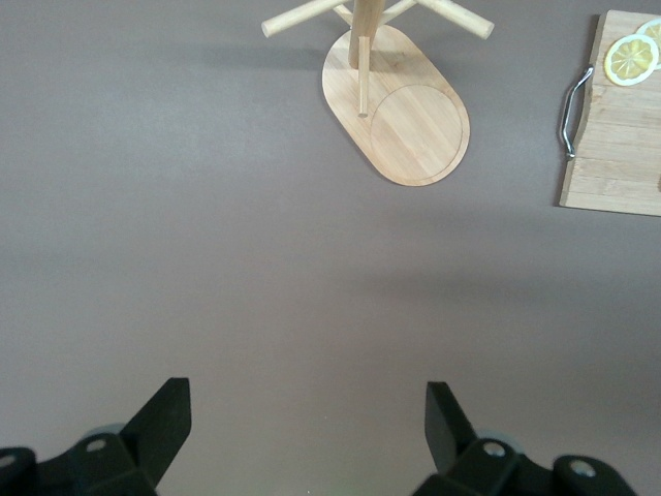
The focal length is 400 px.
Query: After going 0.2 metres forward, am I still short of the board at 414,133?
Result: yes
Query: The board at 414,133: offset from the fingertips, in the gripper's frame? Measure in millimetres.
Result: 114 millimetres to the right, 184 millimetres up, 371 millimetres forward
